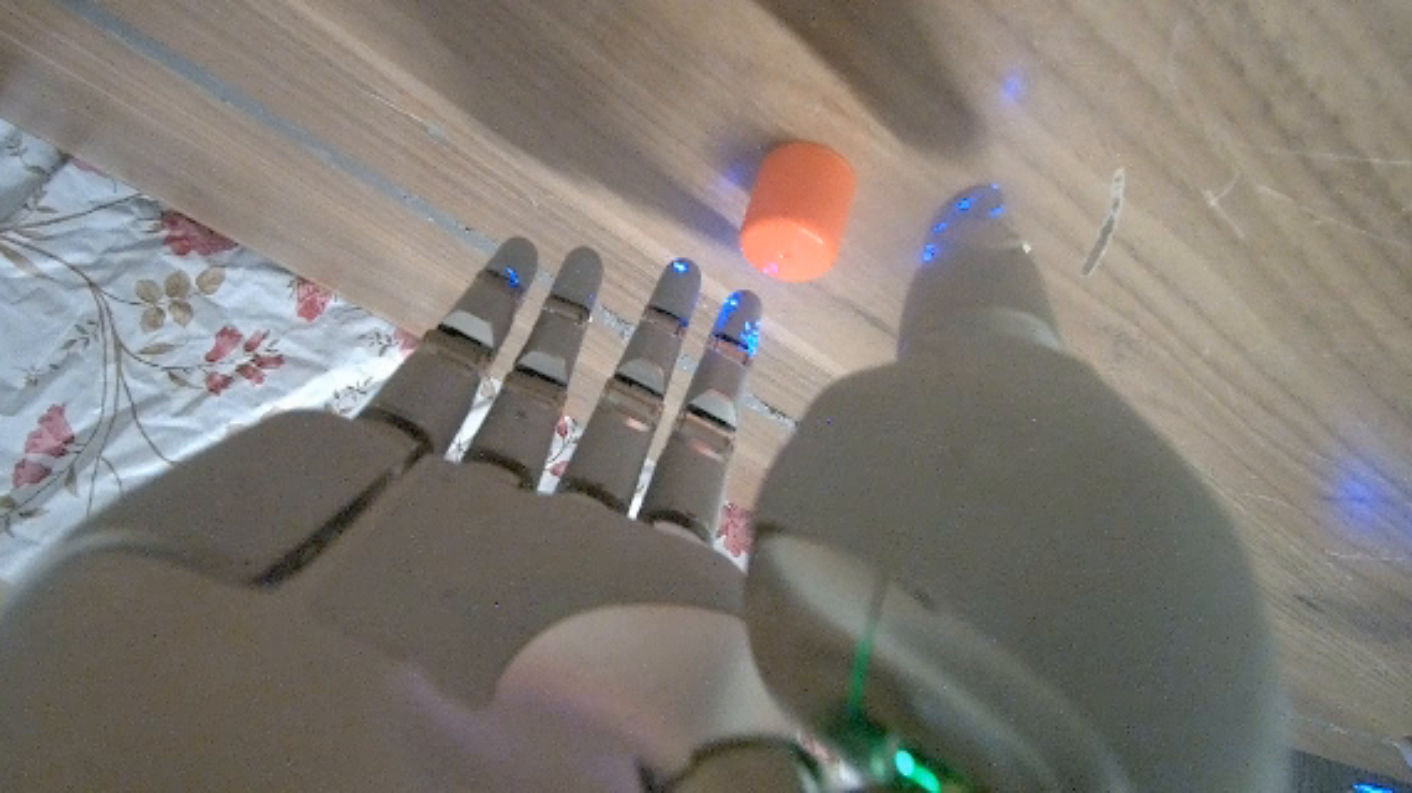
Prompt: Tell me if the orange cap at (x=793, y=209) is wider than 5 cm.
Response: no

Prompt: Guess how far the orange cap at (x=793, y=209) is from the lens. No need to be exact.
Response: 0.14 m

